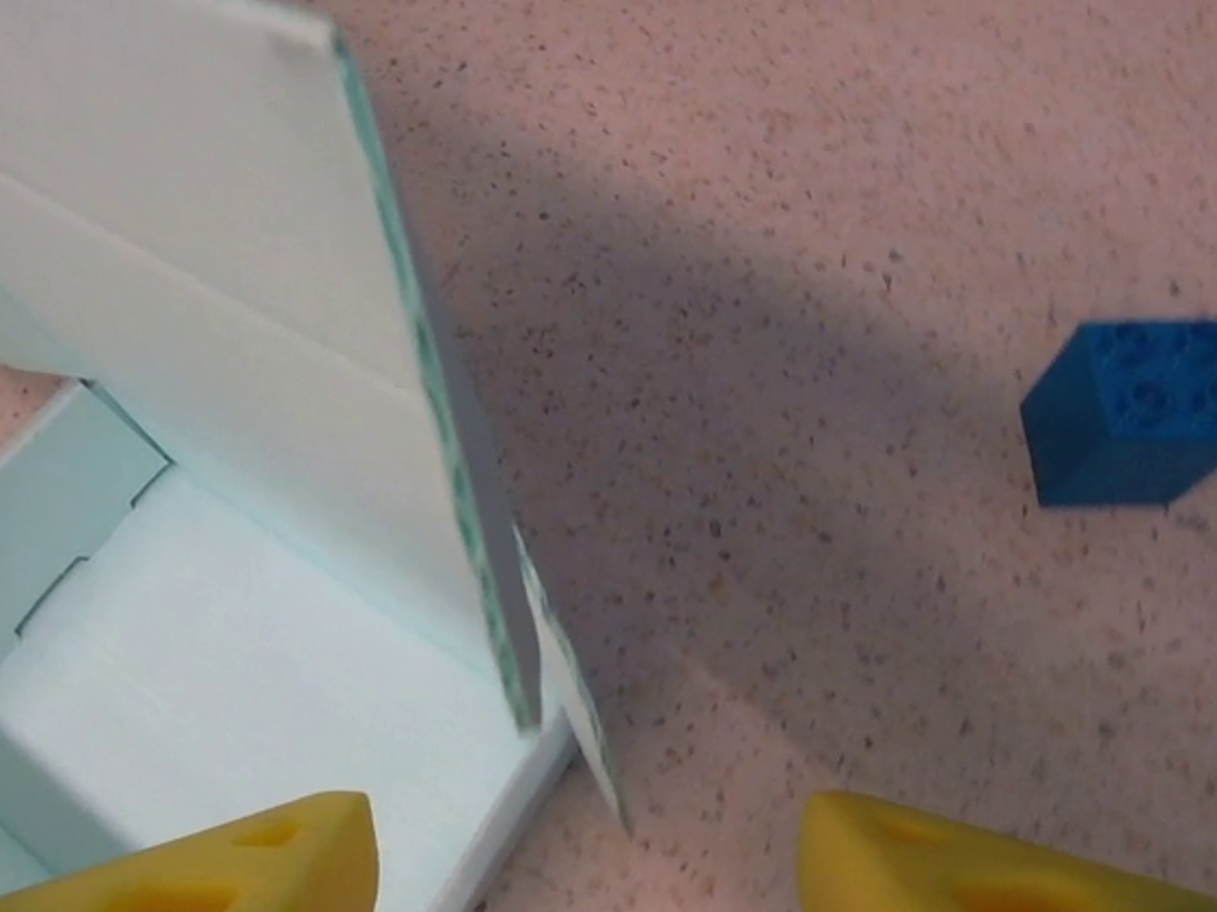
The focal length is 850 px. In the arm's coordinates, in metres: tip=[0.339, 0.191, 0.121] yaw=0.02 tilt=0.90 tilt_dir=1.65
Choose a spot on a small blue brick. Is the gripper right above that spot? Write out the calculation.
Small blue brick: pixel (1138, 412)
Spot straight below the gripper: (620, 876)
Offset right in the picture ~ 0.117 m
Offset up in the picture ~ 0.090 m
Picture right, in the arm's axes = (cos(yaw), sin(yaw)) = (cos(0.02), sin(0.02)) = (1.000, 0.020)
Picture up, in the arm's axes = (-sin(yaw), cos(yaw)) = (-0.020, 1.000)
Move = offset right * picture right + offset up * picture up = 0.117 * (1.000, 0.020) + 0.090 * (-0.020, 1.000) = (0.115, 0.092) m
New position = tip + move = (0.339, 0.191) + (0.115, 0.092) = (0.454, 0.283) m
Distance to move = sqrt(0.115**2 + 0.092**2) = 0.147 m
Lined up (within 0.02 m)? 0.147 >= 0.02, so no
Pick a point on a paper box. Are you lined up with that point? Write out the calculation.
Paper box: pixel (240, 587)
Spot straight below the gripper: (620, 876)
Offset right in the picture ~ -0.101 m
Offset up in the picture ~ 0.073 m
Picture right, in the arm's axes = (cos(yaw), sin(yaw)) = (cos(0.02), sin(0.02)) = (1.000, 0.020)
Picture up, in the arm's axes = (-sin(yaw), cos(yaw)) = (-0.020, 1.000)
Move = offset right * picture right + offset up * picture up = -0.101 * (1.000, 0.020) + 0.073 * (-0.020, 1.000) = (-0.102, 0.071) m
New position = tip + move = (0.339, 0.191) + (-0.102, 0.071) = (0.237, 0.262) m
Distance to move = sqrt((-0.102)**2 + 0.071**2) = 0.124 m
Lined up (within 0.02 m)? 0.124 >= 0.02, so no
